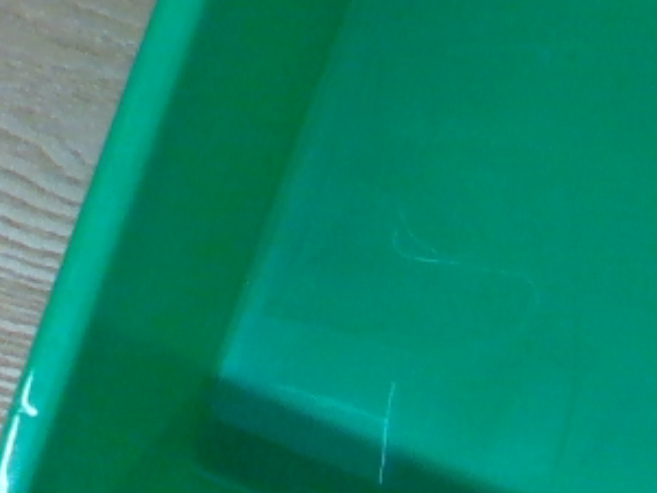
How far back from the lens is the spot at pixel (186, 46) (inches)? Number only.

12.7

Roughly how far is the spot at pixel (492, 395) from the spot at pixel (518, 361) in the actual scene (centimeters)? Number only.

1.5

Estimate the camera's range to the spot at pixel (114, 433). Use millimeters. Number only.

392

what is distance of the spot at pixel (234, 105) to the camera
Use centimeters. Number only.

37.1

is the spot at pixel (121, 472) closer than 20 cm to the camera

Nope.

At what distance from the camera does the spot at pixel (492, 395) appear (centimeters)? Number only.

45.6

